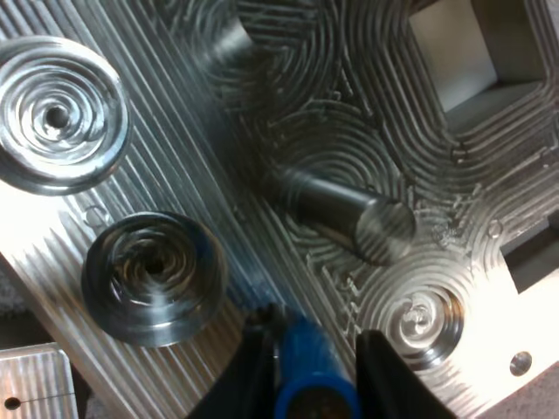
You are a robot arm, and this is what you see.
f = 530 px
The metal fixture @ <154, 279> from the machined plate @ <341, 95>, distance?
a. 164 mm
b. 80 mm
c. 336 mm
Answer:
b
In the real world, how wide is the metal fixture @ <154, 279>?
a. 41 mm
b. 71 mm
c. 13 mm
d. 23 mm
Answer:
a
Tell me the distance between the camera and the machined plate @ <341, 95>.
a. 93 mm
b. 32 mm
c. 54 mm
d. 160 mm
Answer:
d
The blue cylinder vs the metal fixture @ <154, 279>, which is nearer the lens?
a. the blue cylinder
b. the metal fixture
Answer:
a
